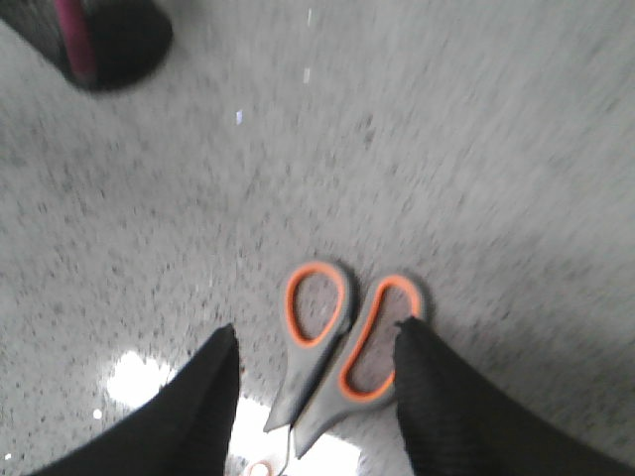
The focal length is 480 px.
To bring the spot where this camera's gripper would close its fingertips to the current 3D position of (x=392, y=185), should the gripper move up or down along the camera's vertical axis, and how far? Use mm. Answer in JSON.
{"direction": "up", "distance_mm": 55}

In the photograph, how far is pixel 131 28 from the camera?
0.992ft

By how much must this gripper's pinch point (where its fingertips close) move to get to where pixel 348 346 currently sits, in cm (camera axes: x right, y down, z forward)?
(1.3, 2.8, 12.6)

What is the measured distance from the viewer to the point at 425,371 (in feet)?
0.293

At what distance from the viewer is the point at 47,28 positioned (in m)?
0.284

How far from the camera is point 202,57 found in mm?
321

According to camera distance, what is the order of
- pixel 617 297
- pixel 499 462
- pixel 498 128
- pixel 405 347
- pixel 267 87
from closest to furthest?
pixel 499 462 → pixel 405 347 → pixel 617 297 → pixel 498 128 → pixel 267 87

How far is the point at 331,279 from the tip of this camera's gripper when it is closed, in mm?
145

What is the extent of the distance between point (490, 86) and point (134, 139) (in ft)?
0.717

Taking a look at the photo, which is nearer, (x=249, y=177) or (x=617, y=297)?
(x=617, y=297)

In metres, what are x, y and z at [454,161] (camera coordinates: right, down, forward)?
(0.074, -0.037, 0.271)

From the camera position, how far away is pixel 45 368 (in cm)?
27.2

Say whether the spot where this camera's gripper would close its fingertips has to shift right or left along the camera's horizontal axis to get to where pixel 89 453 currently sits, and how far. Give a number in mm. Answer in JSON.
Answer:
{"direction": "left", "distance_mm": 32}

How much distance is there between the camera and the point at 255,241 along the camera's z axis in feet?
0.903

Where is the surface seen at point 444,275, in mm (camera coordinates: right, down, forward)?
(65, 25, 254)

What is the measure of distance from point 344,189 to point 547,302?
4.71 inches

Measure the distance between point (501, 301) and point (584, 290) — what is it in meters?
0.040

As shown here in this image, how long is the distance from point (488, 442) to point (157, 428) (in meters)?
0.048

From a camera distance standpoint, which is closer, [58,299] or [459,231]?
[459,231]

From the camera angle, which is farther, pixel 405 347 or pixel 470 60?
pixel 470 60

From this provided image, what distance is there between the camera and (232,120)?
301mm

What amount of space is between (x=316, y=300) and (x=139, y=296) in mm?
101

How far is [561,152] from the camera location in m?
0.263

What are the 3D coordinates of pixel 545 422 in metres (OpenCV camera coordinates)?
(0.032, 0.028, 0.071)

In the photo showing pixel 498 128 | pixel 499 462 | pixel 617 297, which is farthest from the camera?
pixel 498 128

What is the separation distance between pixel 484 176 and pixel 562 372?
0.346 feet

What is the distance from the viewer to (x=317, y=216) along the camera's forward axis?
0.274 metres
